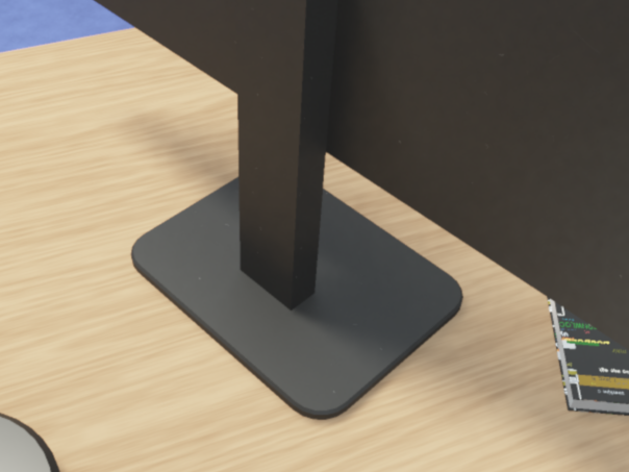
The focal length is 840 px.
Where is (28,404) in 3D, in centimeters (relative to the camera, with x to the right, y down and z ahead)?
(-19.2, 11.3, 55.6)

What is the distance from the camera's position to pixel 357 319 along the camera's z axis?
2.001ft

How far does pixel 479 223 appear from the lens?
464 millimetres

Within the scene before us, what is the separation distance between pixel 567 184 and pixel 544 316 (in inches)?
9.74

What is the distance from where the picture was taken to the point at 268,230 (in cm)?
57.8

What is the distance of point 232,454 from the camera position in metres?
0.538

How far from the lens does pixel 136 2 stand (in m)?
0.603

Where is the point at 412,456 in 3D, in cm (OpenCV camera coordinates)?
(6.3, 14.3, 54.5)

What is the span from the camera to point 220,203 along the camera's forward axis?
2.256 feet

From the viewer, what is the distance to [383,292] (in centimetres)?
62.9

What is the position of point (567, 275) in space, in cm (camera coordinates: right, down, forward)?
(13.0, 2.0, 43.7)

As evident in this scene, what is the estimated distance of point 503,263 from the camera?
0.466 m

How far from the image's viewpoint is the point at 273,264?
0.596 m

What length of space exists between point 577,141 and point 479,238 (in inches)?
3.77

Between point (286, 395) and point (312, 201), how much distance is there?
0.131 m
